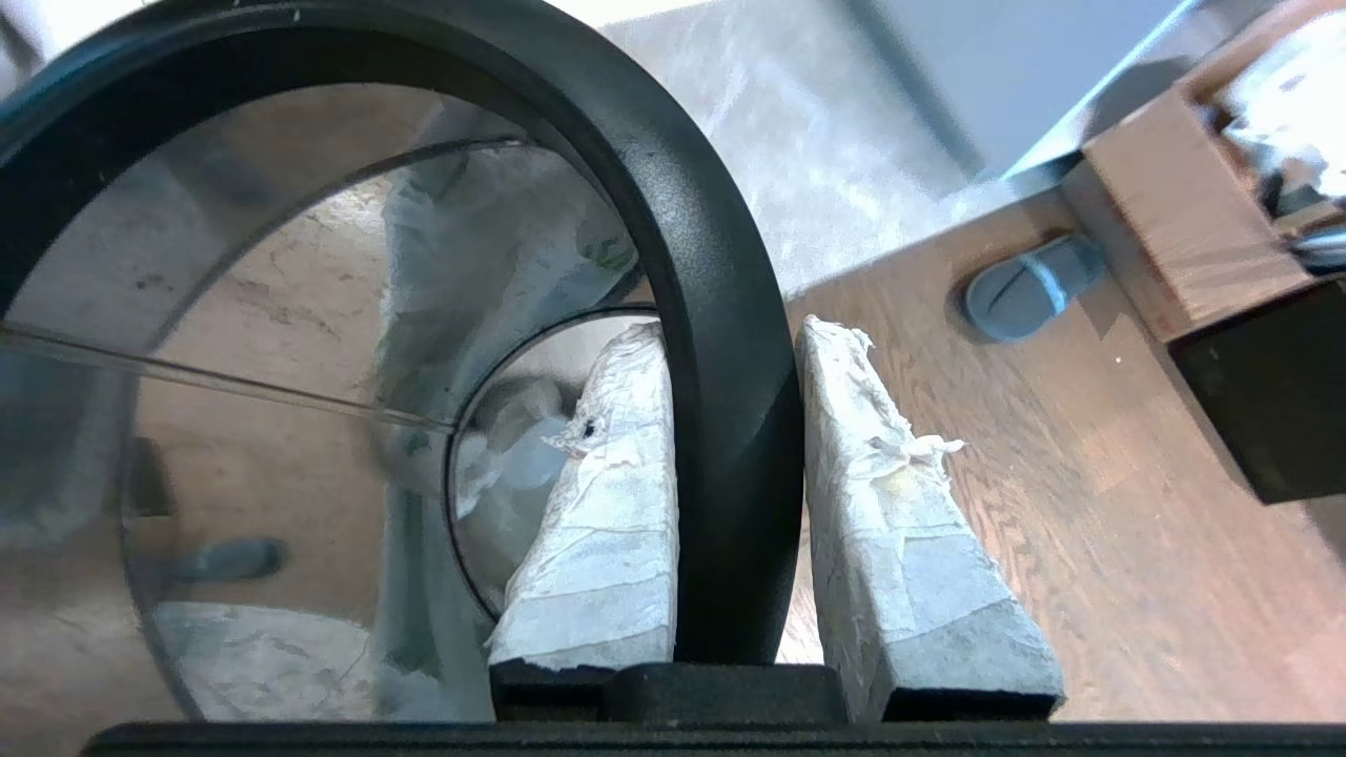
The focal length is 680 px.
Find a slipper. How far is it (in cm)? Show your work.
Pixel: (1032, 301)
Endpoints: (1019, 254), (1048, 321)
Size in pixels = √((1048 - 1019)² + (321 - 254)²) = 73 px
True size ≈ 10.2 cm
Distance = focal length × true size / size in pixels = 680 × 10.2 / 73 = 95.0 cm
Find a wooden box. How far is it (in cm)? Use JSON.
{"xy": [1188, 210], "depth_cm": 91.6}
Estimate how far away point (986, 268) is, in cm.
100.9
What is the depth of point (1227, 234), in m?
0.89
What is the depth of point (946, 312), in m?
0.97
